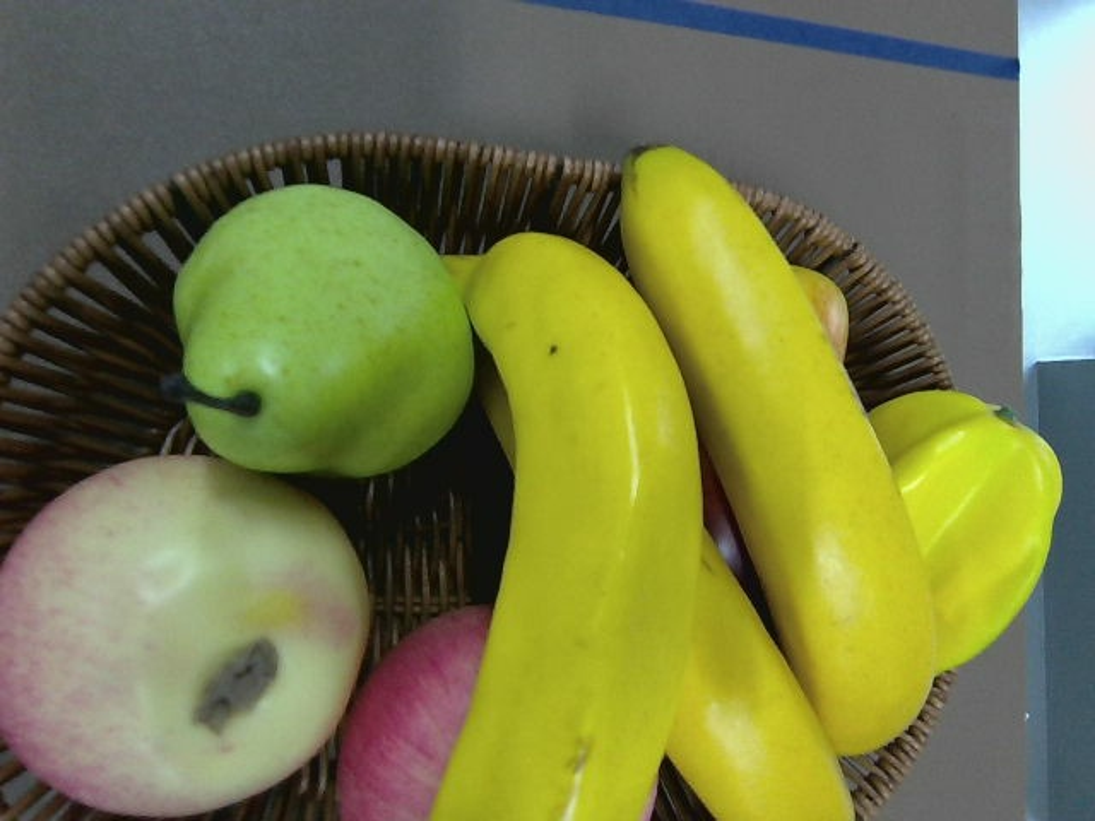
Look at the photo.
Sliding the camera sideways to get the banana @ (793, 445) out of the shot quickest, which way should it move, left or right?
left

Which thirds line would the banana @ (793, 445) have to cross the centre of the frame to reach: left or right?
left

